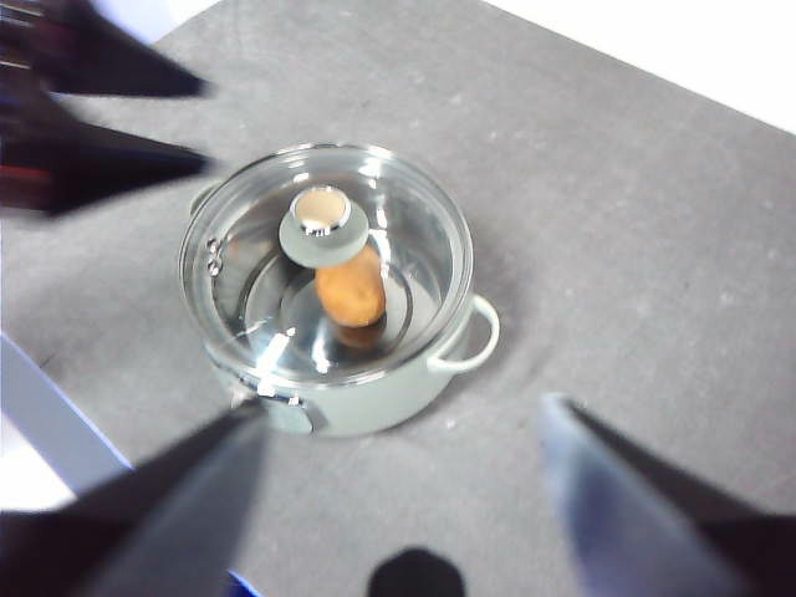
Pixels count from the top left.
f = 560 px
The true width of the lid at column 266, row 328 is 0.24 metres.
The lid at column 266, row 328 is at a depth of 0.55 metres.
